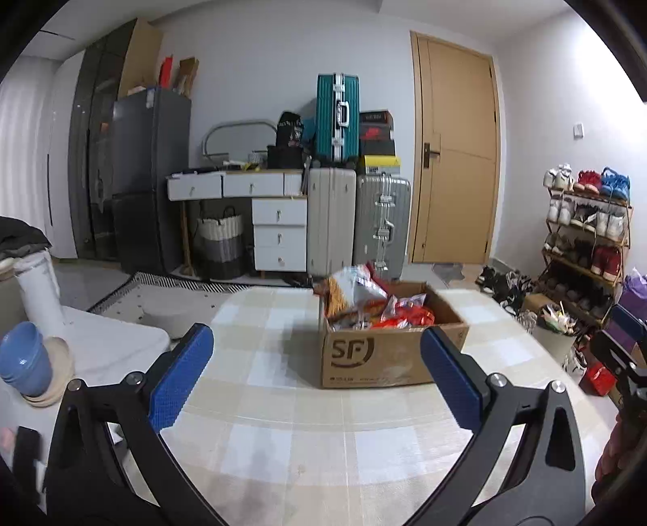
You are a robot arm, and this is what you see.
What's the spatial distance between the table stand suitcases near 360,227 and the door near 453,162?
The direct distance between the table stand suitcases near 360,227 and the door near 453,162 works out to 1.35 metres.
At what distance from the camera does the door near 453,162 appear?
The door near 453,162 is at a depth of 2.12 metres.
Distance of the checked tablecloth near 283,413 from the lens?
From the viewpoint of this photo, the checked tablecloth near 283,413 is 0.29 metres away.
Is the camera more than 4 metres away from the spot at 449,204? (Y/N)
N
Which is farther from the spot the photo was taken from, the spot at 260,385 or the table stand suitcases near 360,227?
In terms of distance to the camera, between the spot at 260,385 and the table stand suitcases near 360,227 the larger belongs to the table stand suitcases near 360,227.
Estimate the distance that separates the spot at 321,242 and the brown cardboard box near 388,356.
The straight-line distance between the spot at 321,242 and the brown cardboard box near 388,356 is 1.52 metres.
